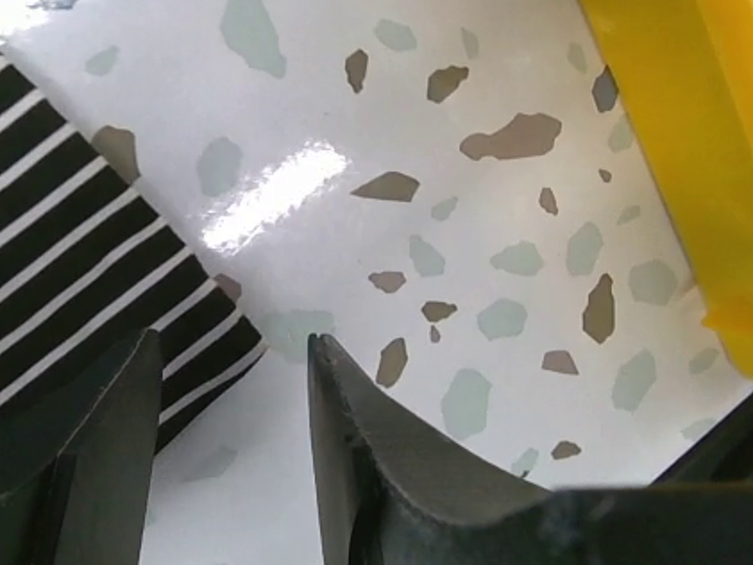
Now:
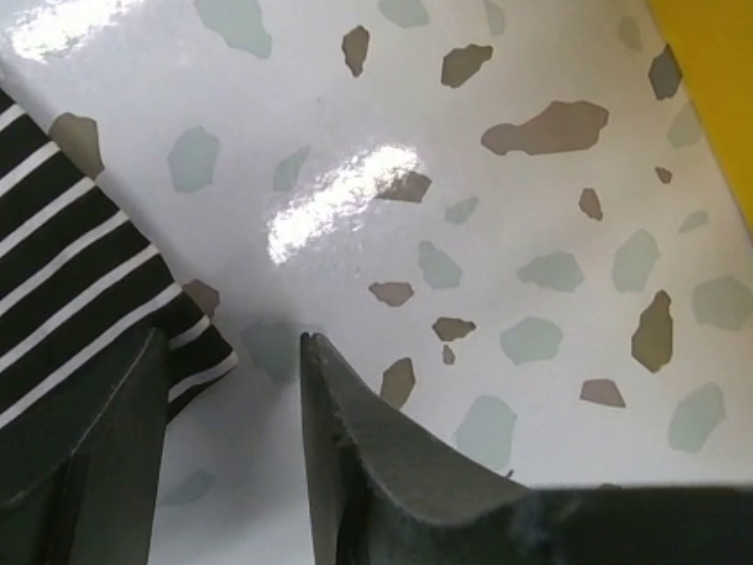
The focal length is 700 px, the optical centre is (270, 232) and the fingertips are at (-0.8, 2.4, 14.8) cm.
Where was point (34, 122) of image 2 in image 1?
[81, 135]
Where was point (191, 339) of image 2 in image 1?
[227, 329]
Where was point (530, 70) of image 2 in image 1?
[498, 88]
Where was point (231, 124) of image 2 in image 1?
[251, 135]
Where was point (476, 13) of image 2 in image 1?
[455, 39]
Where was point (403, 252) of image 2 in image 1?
[397, 246]
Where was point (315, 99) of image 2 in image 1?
[323, 113]
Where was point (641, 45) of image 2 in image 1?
[585, 67]
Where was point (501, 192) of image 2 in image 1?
[476, 191]
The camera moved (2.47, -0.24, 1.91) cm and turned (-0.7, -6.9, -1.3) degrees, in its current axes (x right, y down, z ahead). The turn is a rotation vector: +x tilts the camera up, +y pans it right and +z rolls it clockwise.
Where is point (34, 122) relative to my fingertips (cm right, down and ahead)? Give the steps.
Match in image 1: (81, 135)
Lens distortion: small
Corrected for the turn = (81, 135) rotated by (0.7, 6.9, 1.3) degrees = (171, 126)
Shift in x = 171 - 34 = 137 px
Pixels from centre = 171 - 270 = -99 px
Depth = (focal length * move right - pixels from centre * move ahead) / shift = (700 * 2.47 - (-99) * 1.91) / 137 = (1729 - (-189.09)) / 137 = 1918.09 / 137 = 14.0 cm
Right of the camera = (x - centre x) * depth / focal length = (34 - 270) * 14.0 / 700 = -4.7 cm
Down from the camera = (y - centre y) * depth / focal length = (122 - 232) * 14.0 / 700 = -2.2 cm
From the fingertips = (right, down, depth) - fingertips = (-4.7, -2.2, 14.0) - (-0.8, 2.4, 14.8) = (-3.9, -4.6, -0.8) cm
Is that point where the fingertips would close? no
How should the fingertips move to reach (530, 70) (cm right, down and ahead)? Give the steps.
Match in image 1: (498, 88)
Lens distortion: small
Corrected for the turn = (498, 88) rotated by (0.7, 6.9, 1.3) degrees = (600, 78)
Shift in x = 600 - 530 = 70 px
Pixels from centre = 600 - 270 = 330 px
Depth = (focal length * move right - pixels from centre * move ahead) / shift = (700 * 2.47 - 330 * 1.91) / 70 = (1729 - 630.3) / 70 = 1098.7 / 70 = 15.7 cm
Right of the camera = (x - centre x) * depth / focal length = (530 - 270) * 15.7 / 700 = 5.8 cm
Down from the camera = (y - centre y) * depth / focal length = (70 - 232) * 15.7 / 700 = -3.6 cm
From the fingertips = (right, down, depth) - fingertips = (5.8, -3.6, 15.7) - (-0.8, 2.4, 14.8) = (6.6, -6.0, 0.9) cm
Is that point where the fingertips would close? no
